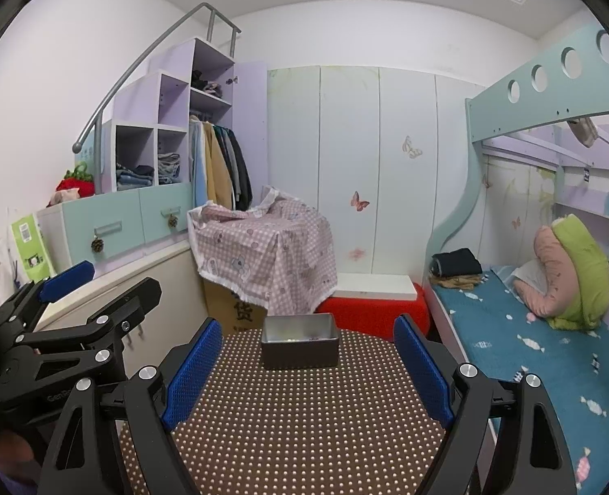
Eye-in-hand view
The camera depth at the tin near (300, 346) is 428 millimetres.
In terms of distance to the camera, between pixel (196, 358) and pixel (138, 237) the larger belongs to pixel (138, 237).
The depth of pixel (399, 160) is 1517 millimetres.
Of pixel (193, 441) and pixel (452, 110), the camera is farther from pixel (452, 110).
Looking through the camera, pixel (337, 227) is about 1732 millimetres away.
The distance between the lens and pixel (305, 67) is 1460 millimetres.
